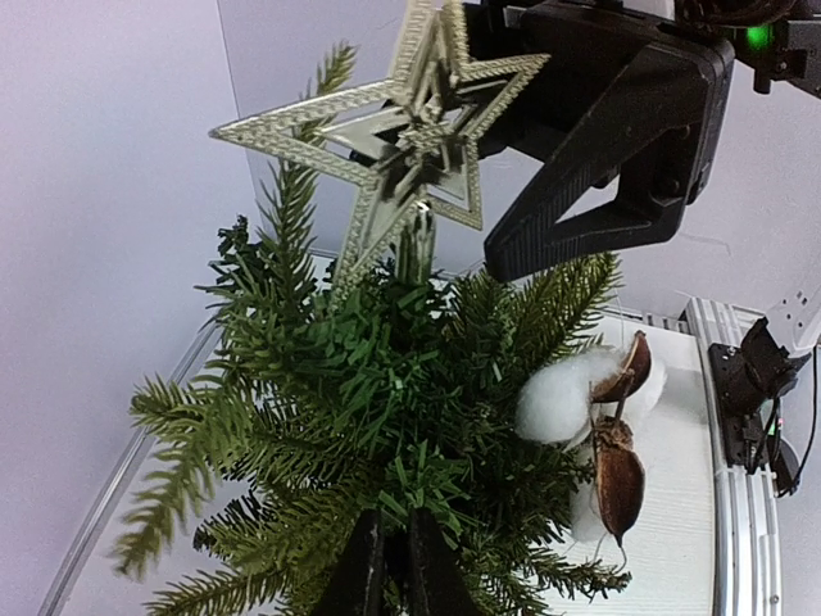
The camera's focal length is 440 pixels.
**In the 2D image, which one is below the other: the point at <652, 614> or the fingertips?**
the point at <652, 614>

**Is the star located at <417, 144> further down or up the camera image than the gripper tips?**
up

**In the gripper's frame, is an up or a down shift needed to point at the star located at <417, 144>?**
up

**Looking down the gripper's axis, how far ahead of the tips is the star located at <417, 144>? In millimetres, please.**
44 mm

